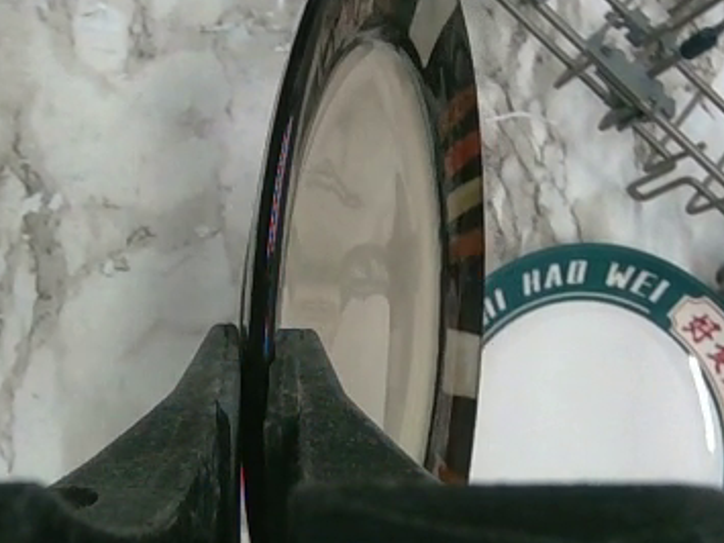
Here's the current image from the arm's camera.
(1) Distance of the black-rimmed plate near (364, 229) from the lens? Tell me briefly.
Solution: 22.3 centimeters.
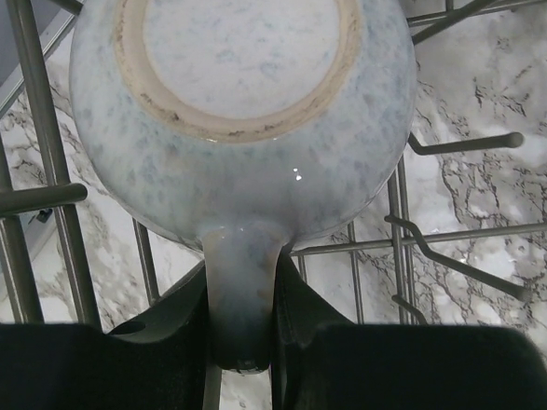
(2) Distance of the surface at (311, 21) from the lens? Tell me briefly.
Solution: 9.6 centimeters.
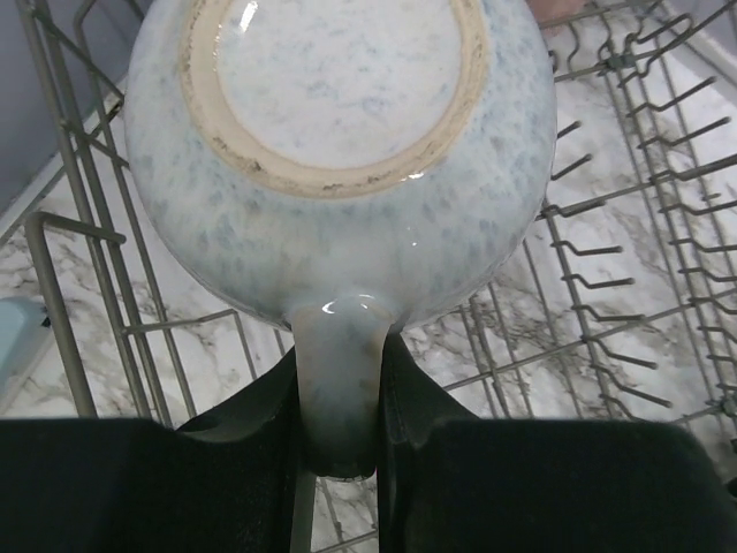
(3) Distance of the surface at (504, 340) from the lens? Tell me briefly.
Solution: 39.8 centimeters.
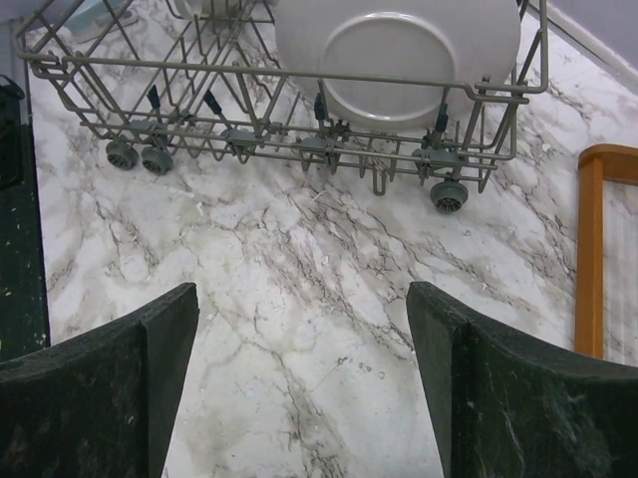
(4) Distance of the rack near (299, 75) from the lens? Tell me briefly.
Solution: 31.6 centimeters.
